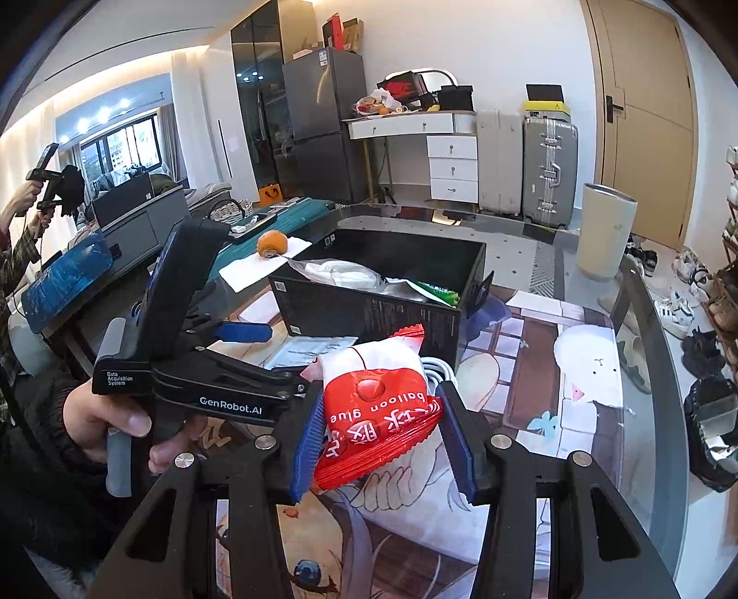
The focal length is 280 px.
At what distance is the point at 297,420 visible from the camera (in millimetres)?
87

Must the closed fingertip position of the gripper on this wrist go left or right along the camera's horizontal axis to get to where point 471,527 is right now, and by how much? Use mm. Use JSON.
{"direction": "right", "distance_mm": 52}

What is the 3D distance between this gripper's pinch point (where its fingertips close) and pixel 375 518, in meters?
0.088

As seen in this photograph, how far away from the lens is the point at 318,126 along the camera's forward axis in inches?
73.57

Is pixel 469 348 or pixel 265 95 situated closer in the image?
pixel 469 348

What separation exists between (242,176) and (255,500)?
11.705 ft

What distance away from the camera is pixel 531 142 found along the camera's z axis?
128.2cm

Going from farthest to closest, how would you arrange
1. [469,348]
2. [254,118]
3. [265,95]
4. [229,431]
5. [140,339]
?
[254,118]
[265,95]
[469,348]
[229,431]
[140,339]

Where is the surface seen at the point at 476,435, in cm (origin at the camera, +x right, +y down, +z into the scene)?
(2.9, 3.6, 7.9)

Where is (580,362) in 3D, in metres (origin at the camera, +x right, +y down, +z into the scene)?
(0.187, 0.041, 0.218)

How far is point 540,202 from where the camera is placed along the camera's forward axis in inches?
57.90

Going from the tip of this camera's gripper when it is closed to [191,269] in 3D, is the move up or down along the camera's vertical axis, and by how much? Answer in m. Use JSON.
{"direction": "up", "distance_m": 0.063}

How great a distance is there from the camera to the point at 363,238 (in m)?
0.317

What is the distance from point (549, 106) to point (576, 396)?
73.23 inches

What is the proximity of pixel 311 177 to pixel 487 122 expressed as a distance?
1.553 metres

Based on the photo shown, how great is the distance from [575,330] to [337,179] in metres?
2.296

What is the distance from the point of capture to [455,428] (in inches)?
3.34

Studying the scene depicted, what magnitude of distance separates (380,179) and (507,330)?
2.533 meters

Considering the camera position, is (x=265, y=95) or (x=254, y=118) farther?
(x=254, y=118)

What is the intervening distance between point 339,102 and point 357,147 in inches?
16.89

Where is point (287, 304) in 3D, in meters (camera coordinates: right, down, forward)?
(-0.091, -0.014, 0.259)

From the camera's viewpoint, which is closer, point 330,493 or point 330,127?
point 330,493

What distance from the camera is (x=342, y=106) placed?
1.730m

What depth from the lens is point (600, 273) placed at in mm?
310

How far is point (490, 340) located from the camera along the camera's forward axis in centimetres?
25.7

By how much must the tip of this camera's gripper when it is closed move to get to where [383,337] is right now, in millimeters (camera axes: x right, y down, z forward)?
(0, -22, 96)

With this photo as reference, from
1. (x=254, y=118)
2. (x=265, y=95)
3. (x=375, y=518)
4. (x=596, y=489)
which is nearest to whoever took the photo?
(x=596, y=489)
